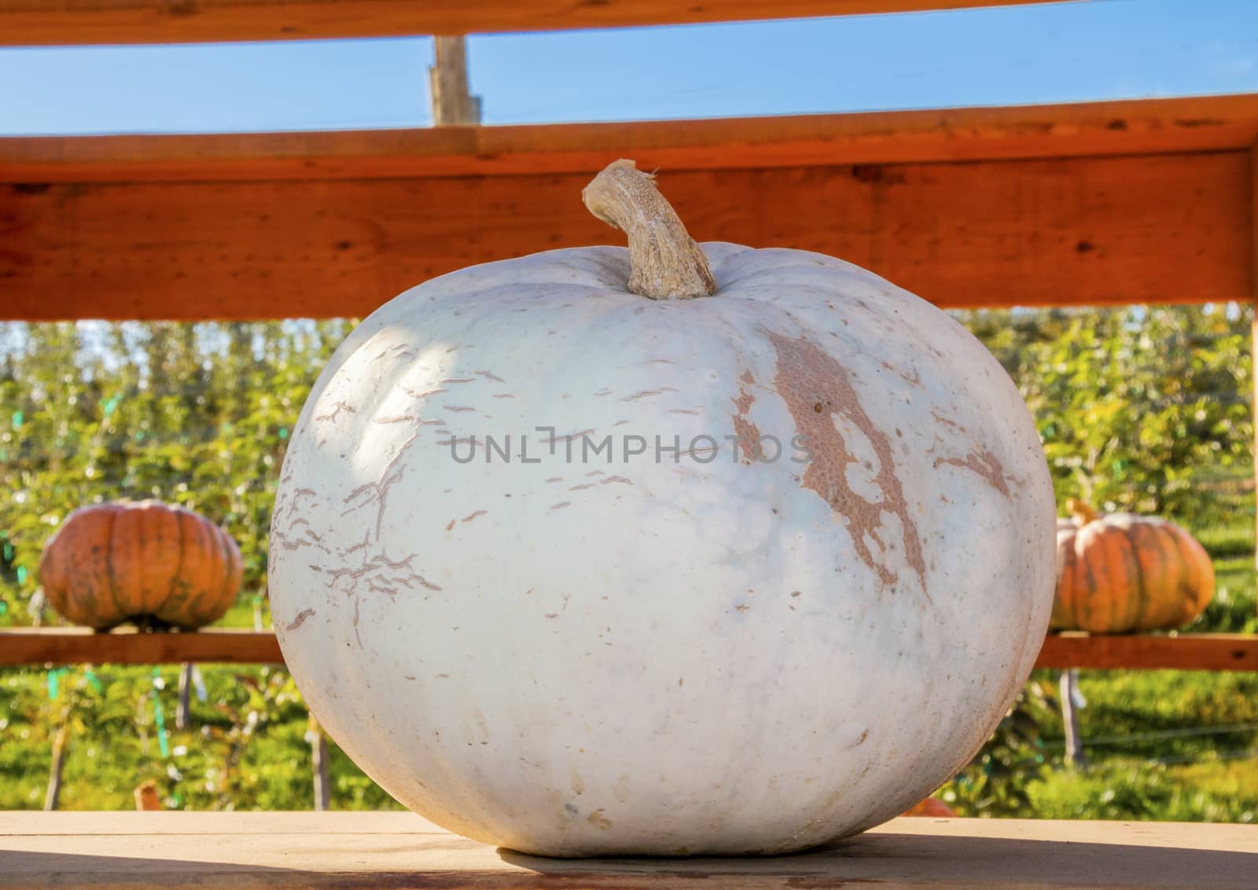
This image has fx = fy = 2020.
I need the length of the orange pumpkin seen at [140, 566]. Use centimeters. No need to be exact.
38 cm.
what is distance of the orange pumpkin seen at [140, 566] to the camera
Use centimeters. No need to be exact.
374 cm.
